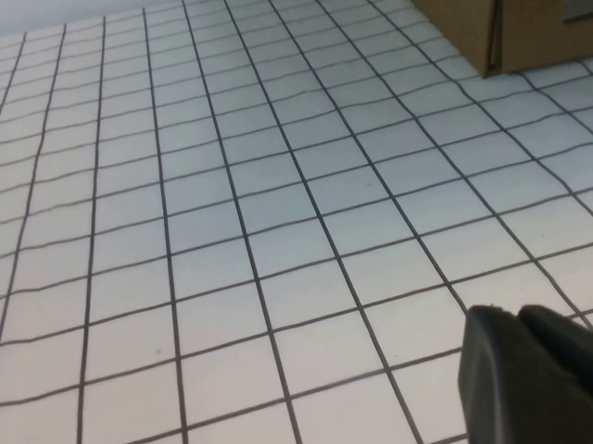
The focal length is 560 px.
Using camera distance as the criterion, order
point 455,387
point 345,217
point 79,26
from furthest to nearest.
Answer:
1. point 79,26
2. point 345,217
3. point 455,387

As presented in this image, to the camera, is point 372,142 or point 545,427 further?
point 372,142

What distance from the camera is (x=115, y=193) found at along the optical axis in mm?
404

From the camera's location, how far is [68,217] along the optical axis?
1.285 feet

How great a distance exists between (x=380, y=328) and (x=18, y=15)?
64.7 cm

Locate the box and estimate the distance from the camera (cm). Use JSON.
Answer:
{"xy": [464, 24], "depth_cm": 45.8}

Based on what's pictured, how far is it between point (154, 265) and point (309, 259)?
0.310ft

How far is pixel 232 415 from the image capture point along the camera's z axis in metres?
0.256

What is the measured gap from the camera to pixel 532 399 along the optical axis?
3.18 inches

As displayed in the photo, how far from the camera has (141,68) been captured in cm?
56.3

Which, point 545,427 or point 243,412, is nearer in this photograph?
point 545,427

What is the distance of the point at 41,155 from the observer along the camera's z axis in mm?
462

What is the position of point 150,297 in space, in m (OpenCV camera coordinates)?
(-0.084, 0.040, 0.321)

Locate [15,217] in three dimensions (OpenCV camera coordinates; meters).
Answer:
(-0.200, -0.007, 0.402)

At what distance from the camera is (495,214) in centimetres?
32.9

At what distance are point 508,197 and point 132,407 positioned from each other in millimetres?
238

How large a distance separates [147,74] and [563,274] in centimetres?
42.2

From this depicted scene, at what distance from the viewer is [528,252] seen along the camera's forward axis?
0.994 ft
